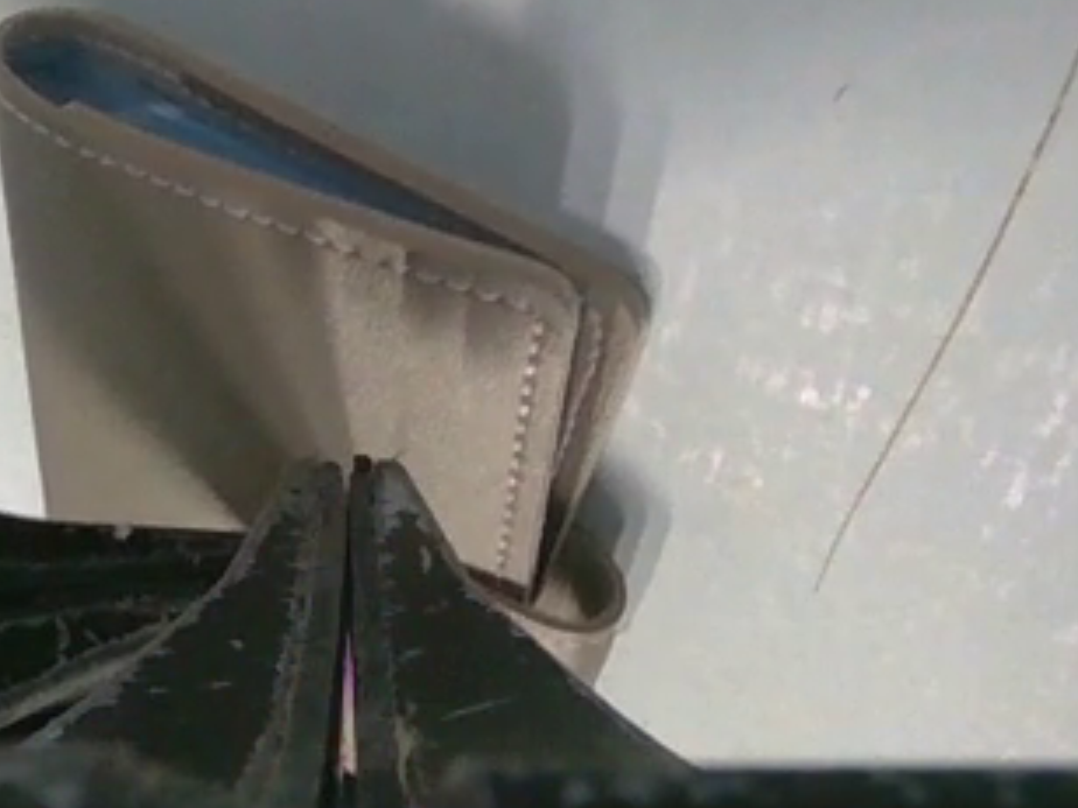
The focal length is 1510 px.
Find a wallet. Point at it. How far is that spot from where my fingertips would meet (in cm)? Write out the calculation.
Where the fingertips would meet: pixel (349, 488), depth: about 14.9 cm
Wallet: pixel (285, 299), depth: about 15.9 cm
Ahead = object depth - fingertip depth = 15.9 - 14.9 = 1.0 cm
Right of the fingertips: about -0.7 cm
Down from the fingertips: about -1.9 cm
Straight-line distance = sqrt(ahead^2 + right^2 + down^2) = sqrt(1.0^2 + (-0.7)^2 + (-1.9)^2) = 2.3 cm
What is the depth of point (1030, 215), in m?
0.125
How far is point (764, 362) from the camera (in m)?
0.150
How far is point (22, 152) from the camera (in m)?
0.163
